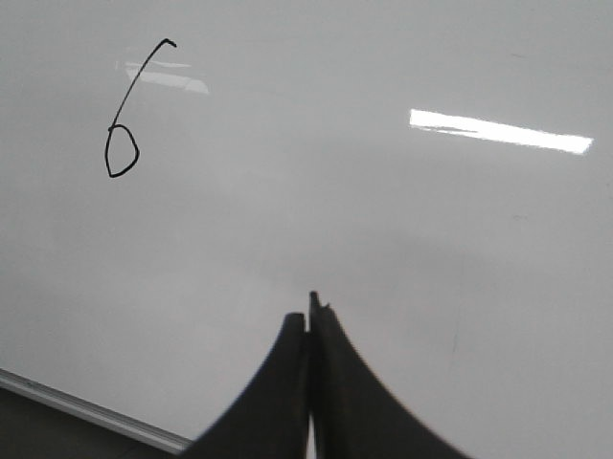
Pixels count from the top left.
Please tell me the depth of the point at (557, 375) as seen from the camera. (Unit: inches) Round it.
Approximately 12 inches.

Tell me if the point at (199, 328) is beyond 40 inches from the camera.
No

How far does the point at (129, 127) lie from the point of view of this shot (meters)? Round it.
0.38 meters, roughly.

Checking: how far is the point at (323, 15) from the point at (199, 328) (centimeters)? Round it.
Straight line: 26 centimeters.

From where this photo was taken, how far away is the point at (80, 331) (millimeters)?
That's 424 millimeters.

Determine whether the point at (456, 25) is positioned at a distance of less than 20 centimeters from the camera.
No

